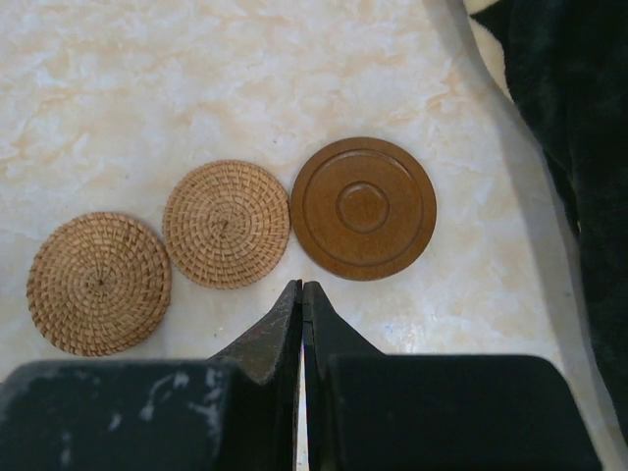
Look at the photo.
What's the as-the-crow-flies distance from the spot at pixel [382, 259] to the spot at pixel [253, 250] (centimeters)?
Estimated: 9.5 cm.
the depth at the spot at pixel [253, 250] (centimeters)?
That's 28.8 cm.
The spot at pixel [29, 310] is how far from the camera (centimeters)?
About 28.4 cm.
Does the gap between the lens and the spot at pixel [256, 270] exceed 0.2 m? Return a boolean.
True
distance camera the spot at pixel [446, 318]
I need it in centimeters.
Estimated at 28.7 cm.
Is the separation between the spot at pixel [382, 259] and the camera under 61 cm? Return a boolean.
True
